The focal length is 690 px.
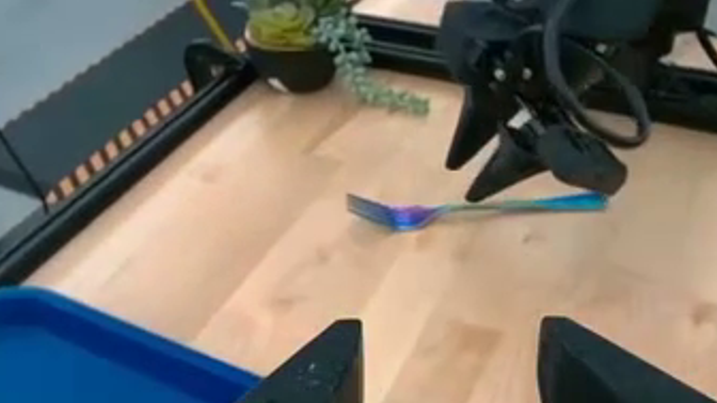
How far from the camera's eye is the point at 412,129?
2.104 feet

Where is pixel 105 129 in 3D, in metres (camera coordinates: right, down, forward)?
(-0.805, -0.229, 2.251)

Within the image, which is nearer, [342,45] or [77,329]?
[77,329]

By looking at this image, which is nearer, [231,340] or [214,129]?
[231,340]

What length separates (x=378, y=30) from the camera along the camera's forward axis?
75.8 centimetres

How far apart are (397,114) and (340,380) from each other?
23.32 inches

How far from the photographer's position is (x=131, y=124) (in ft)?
7.400

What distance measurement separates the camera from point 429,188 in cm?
57.3

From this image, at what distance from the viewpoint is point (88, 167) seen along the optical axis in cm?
210.3

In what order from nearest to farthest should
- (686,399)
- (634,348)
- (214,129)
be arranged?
(686,399) < (634,348) < (214,129)

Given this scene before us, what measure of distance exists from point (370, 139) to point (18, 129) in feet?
6.642

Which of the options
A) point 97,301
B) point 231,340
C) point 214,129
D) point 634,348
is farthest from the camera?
point 214,129

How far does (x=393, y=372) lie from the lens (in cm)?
43.6

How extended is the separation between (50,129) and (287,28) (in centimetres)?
187.4

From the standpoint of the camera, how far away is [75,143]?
2204 millimetres

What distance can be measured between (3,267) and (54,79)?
2.234m

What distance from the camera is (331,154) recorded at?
2.048 ft

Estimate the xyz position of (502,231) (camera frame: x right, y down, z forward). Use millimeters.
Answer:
(111, 23, 526)

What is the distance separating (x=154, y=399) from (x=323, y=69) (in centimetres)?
36.7

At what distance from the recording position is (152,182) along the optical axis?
0.619 metres

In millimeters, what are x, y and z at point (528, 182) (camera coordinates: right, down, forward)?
(140, -16, 566)

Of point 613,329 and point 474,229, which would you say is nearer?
point 613,329

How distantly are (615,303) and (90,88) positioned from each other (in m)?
2.343
